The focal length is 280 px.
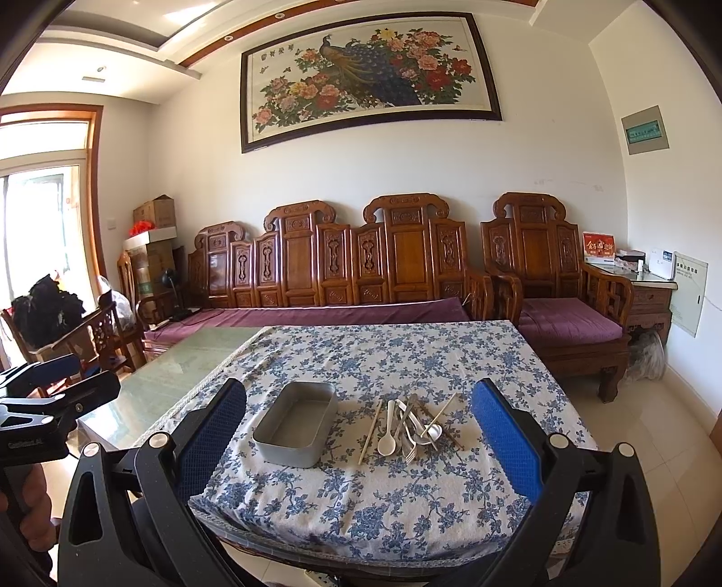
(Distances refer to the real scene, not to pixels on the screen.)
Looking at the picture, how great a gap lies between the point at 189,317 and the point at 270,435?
1668 millimetres

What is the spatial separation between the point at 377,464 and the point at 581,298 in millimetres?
1665

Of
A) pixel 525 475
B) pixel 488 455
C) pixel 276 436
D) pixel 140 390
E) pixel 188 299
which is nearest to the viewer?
pixel 525 475

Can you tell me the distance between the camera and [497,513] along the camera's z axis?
286mm

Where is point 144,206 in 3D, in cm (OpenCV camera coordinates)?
(-188.2, -85.9, 177.8)

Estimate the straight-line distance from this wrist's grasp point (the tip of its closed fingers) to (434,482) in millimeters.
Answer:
370

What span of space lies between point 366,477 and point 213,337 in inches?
37.15

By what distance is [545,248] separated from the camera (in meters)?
1.42

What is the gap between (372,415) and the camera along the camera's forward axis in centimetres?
56.5

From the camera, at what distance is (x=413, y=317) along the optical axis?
54.60 inches

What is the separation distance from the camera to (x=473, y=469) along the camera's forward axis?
15.08 inches

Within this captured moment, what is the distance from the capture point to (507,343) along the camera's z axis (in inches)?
30.99

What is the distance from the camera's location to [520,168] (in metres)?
1.40

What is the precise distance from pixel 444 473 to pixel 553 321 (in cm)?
103.2

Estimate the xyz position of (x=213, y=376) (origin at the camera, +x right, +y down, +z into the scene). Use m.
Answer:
(-0.452, 0.222, 0.756)

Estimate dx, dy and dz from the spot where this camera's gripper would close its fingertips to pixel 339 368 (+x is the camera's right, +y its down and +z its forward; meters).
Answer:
(-0.057, 0.144, 0.645)

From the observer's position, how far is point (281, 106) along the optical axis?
155.9cm

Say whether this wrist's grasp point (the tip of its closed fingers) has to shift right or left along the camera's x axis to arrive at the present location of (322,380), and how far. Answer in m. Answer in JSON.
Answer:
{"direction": "left", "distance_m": 0.100}

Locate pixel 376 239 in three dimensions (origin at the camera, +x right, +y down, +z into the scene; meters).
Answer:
(0.102, -0.397, 1.672)

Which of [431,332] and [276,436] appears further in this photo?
[431,332]

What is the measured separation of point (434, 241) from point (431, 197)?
27.6 centimetres

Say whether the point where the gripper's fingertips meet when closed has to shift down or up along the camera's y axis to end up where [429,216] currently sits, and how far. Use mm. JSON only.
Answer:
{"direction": "up", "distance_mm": 570}

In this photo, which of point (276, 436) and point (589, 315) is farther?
point (589, 315)

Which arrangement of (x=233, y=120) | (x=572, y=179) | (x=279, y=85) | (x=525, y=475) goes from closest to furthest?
(x=525, y=475), (x=572, y=179), (x=279, y=85), (x=233, y=120)

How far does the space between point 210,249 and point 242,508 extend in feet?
6.75

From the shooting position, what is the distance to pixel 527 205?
4.659 ft
